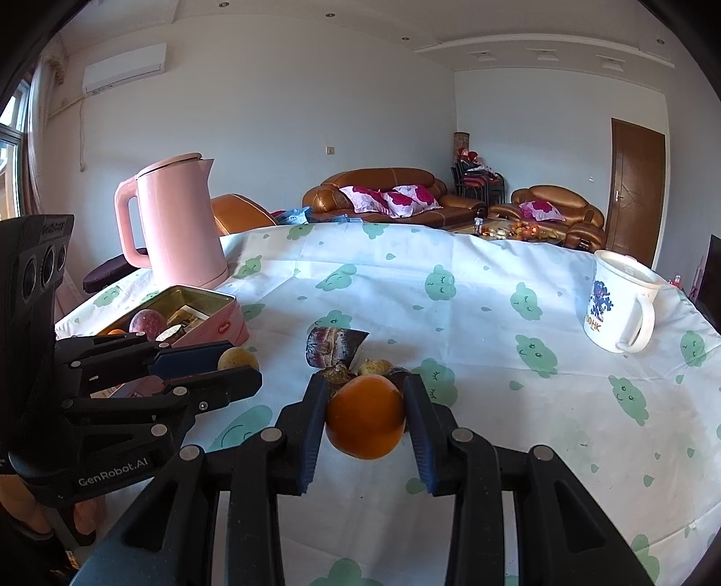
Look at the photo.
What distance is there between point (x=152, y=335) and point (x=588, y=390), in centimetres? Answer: 44.9
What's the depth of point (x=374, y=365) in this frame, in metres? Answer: 0.209
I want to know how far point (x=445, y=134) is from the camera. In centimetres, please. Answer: 363.3
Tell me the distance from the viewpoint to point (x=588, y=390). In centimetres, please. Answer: 18.3
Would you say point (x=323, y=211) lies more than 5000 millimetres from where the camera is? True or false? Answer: False
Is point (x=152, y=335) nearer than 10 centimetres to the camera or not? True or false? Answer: False
